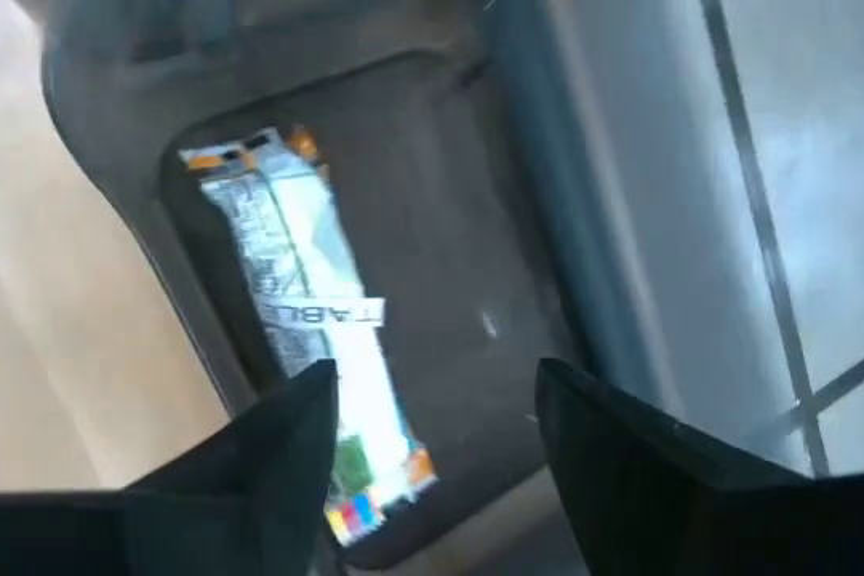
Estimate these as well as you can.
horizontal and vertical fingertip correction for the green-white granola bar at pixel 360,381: left by 0.019 metres, down by 0.025 metres
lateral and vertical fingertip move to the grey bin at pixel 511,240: right by 0.039 metres, up by 0.000 metres
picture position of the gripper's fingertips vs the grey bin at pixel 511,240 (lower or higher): lower
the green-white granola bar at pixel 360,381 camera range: 0.157 metres
